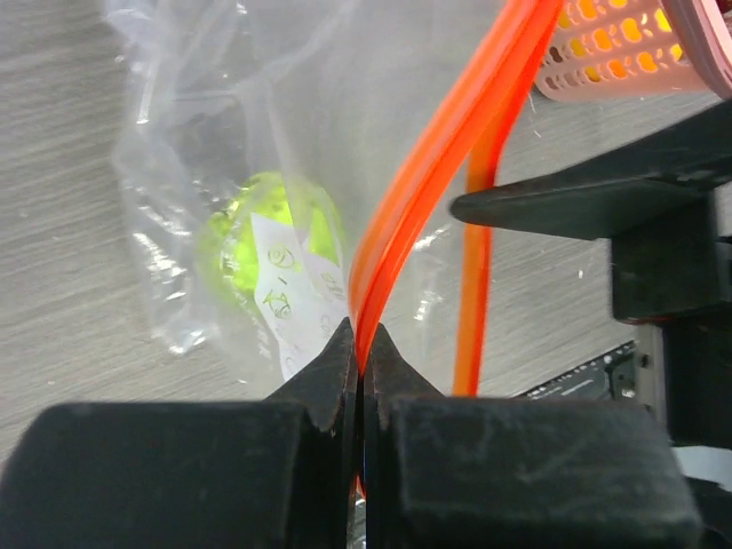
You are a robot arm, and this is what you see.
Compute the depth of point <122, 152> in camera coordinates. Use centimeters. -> 29.7 centimeters
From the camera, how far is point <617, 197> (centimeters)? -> 15.8 centimeters
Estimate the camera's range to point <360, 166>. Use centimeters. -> 34.5 centimeters
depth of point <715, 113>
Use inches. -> 5.4 inches
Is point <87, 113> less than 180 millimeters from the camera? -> Nope
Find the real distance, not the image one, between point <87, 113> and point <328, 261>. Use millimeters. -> 186 millimeters
